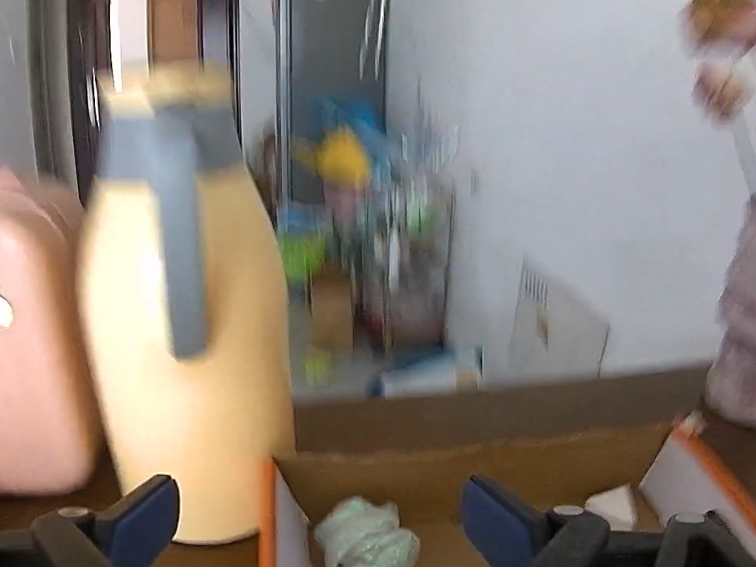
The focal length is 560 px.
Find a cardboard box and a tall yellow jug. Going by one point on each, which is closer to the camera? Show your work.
Cardboard box: pixel (681, 474), depth ~ 36.7 cm
Tall yellow jug: pixel (182, 275), depth ~ 26.3 cm
Compare the depths: 26.3 < 36.7
Closer to the camera: tall yellow jug
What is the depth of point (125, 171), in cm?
28.9
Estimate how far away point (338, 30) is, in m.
2.554
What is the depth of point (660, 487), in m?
0.388
